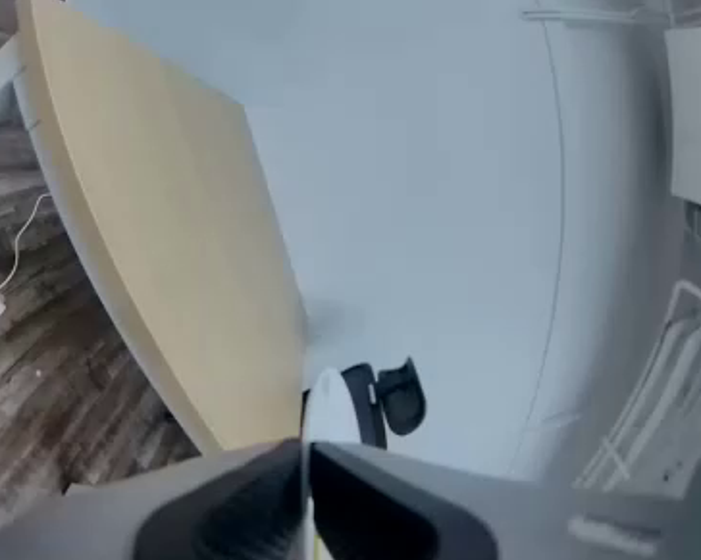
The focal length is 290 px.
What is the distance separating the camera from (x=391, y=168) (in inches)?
44.76

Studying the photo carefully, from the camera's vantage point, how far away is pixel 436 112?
3.569 feet

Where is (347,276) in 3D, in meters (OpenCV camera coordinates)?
(-0.011, -0.017, 1.270)

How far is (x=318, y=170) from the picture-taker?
3.573ft

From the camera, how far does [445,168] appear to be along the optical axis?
1.172m

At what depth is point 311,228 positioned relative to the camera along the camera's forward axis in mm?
1170

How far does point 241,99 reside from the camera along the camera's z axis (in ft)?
3.055

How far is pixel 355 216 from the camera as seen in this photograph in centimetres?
118.3

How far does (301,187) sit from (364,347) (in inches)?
31.59

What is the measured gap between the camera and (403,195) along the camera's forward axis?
1183 mm

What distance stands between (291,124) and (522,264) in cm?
122.1

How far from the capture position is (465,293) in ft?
4.566

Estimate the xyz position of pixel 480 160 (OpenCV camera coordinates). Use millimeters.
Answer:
(555, -500, 1183)

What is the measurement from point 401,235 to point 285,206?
49.3 cm

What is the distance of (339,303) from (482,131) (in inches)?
37.49

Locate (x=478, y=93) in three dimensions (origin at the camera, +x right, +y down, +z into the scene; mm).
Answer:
(544, -757, 1084)
